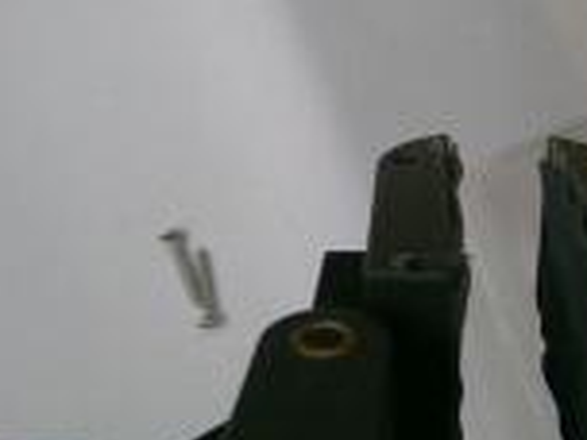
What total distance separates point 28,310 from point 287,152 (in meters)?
0.094

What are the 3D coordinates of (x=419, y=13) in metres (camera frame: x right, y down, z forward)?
(0.041, -0.068, 0.267)

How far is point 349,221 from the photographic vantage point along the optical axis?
257 millimetres

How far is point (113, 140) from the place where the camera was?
28.5 centimetres

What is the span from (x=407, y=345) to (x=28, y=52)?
10.23 inches

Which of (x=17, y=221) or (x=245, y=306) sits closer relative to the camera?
(x=245, y=306)

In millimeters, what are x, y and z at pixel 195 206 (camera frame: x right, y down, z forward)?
(-30, -5, 272)

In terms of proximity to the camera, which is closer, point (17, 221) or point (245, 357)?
point (245, 357)

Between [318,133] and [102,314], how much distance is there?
0.284 feet

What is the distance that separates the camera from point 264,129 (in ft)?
0.893

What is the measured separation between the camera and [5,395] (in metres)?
0.273

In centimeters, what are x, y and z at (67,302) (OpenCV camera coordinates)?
(-6.8, 2.5, 27.6)

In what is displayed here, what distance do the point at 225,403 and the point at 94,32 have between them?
13.5 centimetres

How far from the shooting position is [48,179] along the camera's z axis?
288 mm

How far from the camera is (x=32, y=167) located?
0.291 meters

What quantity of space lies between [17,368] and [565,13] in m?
0.203

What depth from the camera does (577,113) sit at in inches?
9.69

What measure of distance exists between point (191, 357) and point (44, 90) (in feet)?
0.352

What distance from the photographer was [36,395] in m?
0.271

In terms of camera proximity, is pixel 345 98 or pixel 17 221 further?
pixel 17 221

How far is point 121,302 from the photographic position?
0.271 metres
